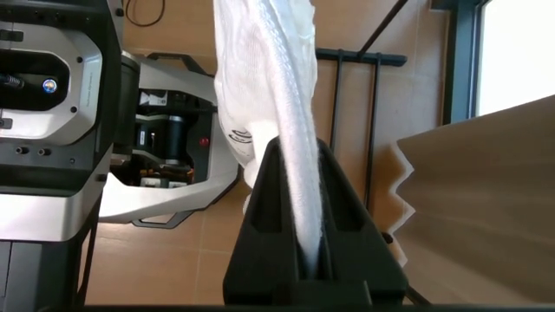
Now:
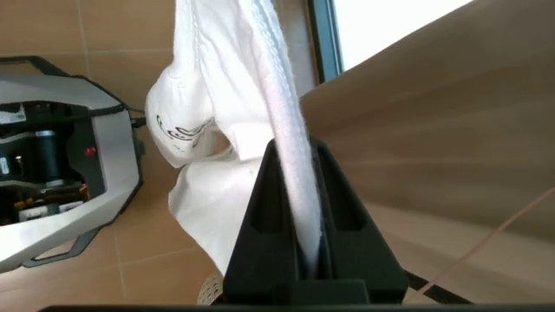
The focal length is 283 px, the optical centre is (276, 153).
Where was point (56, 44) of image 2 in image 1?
[204, 48]
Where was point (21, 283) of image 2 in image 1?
[127, 236]
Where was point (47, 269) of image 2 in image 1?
[148, 233]
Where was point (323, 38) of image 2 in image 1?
[459, 76]
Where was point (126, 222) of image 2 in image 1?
[215, 212]
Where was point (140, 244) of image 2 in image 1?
[221, 237]
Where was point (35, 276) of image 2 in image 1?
[140, 235]
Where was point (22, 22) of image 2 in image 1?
[186, 29]
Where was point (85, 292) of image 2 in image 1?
[167, 263]
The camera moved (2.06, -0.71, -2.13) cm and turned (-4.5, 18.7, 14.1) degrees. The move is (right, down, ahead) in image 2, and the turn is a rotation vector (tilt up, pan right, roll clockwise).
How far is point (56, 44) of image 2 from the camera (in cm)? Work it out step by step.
In image 1: (204, 48)
Lens distortion: small
Without the rotation = (204, 48) rotated by (4.5, -18.7, -14.1) degrees = (55, 39)
Shift in y = 39 − 44 = -5 px, too small to triangulate
Depth by eye ≈ 105.2 cm
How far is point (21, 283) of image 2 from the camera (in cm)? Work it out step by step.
In image 1: (127, 236)
Lens distortion: too large to triangulate
Depth by eye ≈ 96.8 cm
